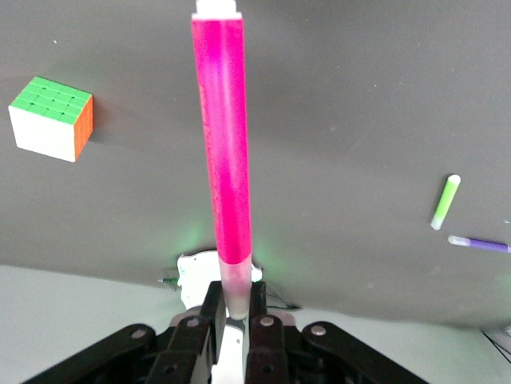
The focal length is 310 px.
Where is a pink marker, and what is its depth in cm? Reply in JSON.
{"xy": [217, 24], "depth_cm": 6.8}
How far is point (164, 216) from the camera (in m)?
0.55
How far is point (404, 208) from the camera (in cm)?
52.1
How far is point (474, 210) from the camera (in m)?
0.52
